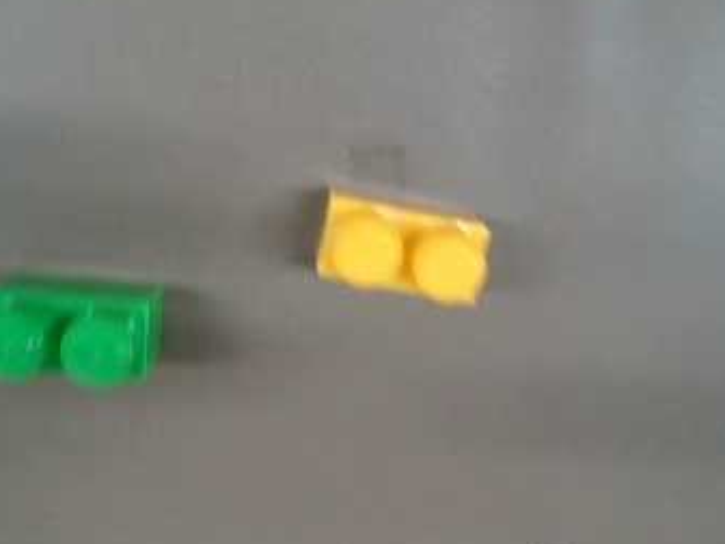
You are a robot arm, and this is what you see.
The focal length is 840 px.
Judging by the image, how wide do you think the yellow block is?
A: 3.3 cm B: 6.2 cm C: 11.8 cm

A

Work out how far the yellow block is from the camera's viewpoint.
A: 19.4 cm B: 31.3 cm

B

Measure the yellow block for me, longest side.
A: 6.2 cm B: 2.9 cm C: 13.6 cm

A

